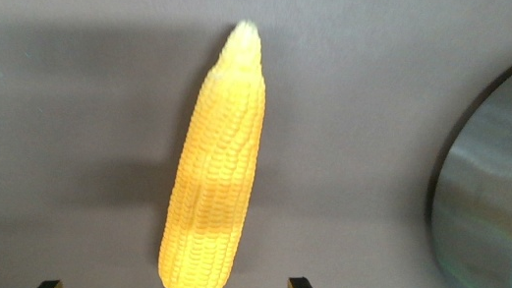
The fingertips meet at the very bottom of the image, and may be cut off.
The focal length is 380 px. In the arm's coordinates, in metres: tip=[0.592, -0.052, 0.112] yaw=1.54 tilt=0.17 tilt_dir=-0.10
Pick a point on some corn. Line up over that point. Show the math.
Corn: pixel (211, 193)
Spot straight below the gripper: (183, 214)
Offset right in the image: about 0.017 m
Offset up in the image: about 0.016 m
Image right, in the arm's axes = (cos(yaw), sin(yaw)) = (cos(1.54), sin(1.54)) = (0.031, 1.000)
Image up, in the arm's axes = (-sin(yaw), cos(yaw)) = (-1.000, 0.031)
Move = offset right * image right + offset up * image up = 0.017 * (0.031, 1.000) + 0.016 * (-1.000, 0.031) = (-0.015, 0.017) m
Goal = tip + move = (0.592, -0.052) + (-0.015, 0.017) = (0.577, -0.035) m
Distance to move = sqrt((-0.015)^2 + 0.017^2) = 0.023 m
Already lined up (within 0.02 m)? 0.023 >= 0.02, so no
